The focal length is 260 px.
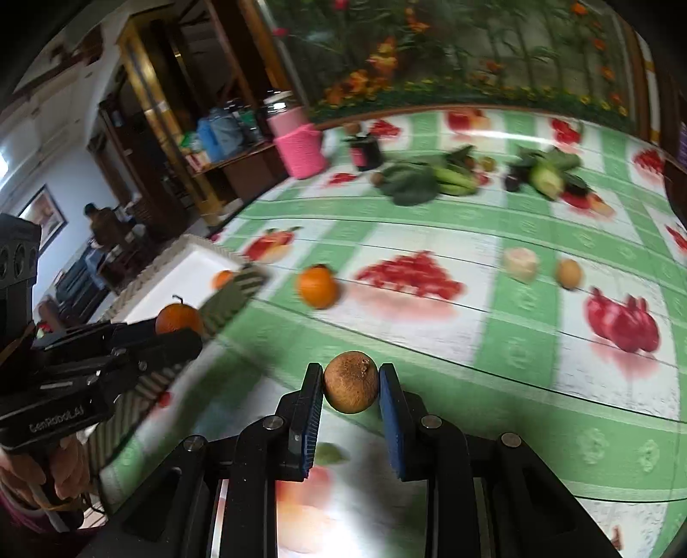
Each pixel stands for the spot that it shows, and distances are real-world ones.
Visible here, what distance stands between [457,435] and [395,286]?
15.9cm

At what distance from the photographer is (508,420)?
0.122m

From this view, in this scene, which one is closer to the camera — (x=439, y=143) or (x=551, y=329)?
(x=551, y=329)

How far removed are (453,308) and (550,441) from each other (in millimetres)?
119

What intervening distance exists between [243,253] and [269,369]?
8.20 inches

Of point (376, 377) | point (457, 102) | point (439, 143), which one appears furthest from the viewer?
point (457, 102)

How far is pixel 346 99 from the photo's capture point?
41.15 inches

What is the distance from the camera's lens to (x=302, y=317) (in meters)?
0.227

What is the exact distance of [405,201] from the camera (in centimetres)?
30.2

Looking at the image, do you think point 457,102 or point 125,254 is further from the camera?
point 125,254

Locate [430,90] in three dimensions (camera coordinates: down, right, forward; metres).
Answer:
(-0.985, 0.387, 0.871)

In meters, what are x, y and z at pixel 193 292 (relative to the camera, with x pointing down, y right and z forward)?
(-0.017, -0.201, 0.308)

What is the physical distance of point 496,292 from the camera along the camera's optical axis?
0.182m

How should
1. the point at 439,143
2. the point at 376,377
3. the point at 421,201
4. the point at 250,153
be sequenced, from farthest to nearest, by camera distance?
the point at 250,153
the point at 439,143
the point at 421,201
the point at 376,377

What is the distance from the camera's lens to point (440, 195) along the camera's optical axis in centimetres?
29.9

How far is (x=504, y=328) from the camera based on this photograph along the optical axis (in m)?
0.161

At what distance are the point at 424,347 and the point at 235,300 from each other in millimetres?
186

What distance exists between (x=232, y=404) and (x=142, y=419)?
0.128 m

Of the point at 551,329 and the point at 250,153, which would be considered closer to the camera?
the point at 551,329

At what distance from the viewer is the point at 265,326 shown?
0.766 feet

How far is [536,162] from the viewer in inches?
9.36

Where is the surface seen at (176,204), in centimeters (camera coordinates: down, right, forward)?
(-147.7, -250.8, 312.1)

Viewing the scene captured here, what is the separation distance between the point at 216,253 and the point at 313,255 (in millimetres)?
146
